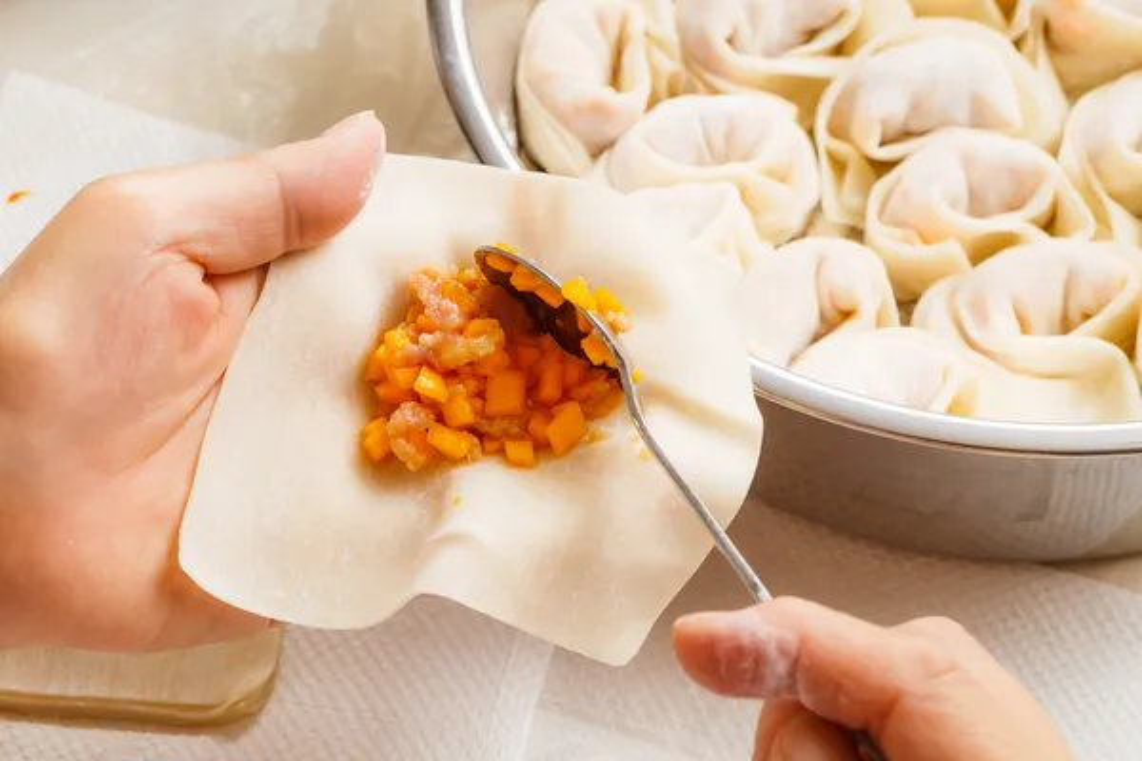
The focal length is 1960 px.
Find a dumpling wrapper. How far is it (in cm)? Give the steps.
Location: (505, 516)
Endpoints: (191, 493), (745, 373)
Size in pixels = √((745 - 191)² + (493 - 373)²) = 567 px
True size ≈ 10.2 cm
Depth = focal length × true size / size in pixels = 1960 × 10.2 / 567 = 35.3 cm
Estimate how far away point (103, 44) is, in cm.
52.1
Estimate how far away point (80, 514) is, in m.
0.35
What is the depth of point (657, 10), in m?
0.49
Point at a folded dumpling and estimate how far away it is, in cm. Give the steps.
Location: (925, 103)
Endpoints: (817, 145), (1047, 69)
Size in pixels = √((1047 - 817)² + (145 - 69)²) = 242 px
True size ≈ 5.8 cm
Depth = focal length × true size / size in pixels = 1960 × 5.8 / 242 = 47.0 cm
